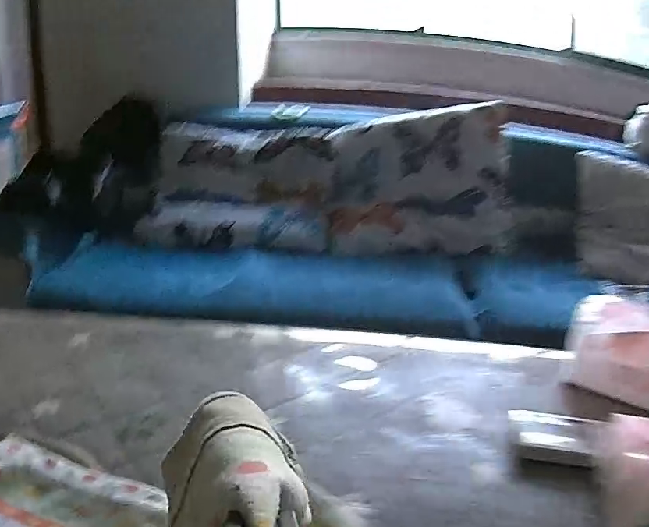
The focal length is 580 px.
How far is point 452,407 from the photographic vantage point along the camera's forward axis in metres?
0.431

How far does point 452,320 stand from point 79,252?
1.095m

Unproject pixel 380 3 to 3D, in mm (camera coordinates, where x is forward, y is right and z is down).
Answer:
(2577, 289, -1264)

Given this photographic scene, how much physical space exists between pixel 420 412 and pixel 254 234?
1.332m

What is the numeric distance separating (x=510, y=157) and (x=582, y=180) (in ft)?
0.849

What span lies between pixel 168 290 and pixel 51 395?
1000mm

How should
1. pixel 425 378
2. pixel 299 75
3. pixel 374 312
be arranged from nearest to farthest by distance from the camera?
pixel 425 378, pixel 374 312, pixel 299 75

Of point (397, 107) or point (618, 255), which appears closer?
point (618, 255)

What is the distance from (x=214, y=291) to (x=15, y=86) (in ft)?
11.362

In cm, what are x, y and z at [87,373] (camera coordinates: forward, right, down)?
(45.7, -20.2, 8.9)

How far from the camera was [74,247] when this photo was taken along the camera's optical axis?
160.7 centimetres

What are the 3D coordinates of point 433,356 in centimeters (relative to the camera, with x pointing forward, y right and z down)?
(50.3, 9.7, 8.0)

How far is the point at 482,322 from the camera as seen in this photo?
1390mm

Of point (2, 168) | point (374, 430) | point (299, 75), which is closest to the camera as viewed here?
point (374, 430)

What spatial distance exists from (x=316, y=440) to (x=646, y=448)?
0.732ft

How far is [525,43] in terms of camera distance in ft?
8.370

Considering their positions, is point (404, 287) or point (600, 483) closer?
point (600, 483)

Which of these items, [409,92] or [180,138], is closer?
[180,138]

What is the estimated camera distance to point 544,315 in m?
1.398

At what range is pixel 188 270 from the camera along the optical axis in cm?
153.4

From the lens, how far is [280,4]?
261.0cm

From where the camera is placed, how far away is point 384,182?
1826 millimetres

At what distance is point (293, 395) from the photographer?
0.439 meters
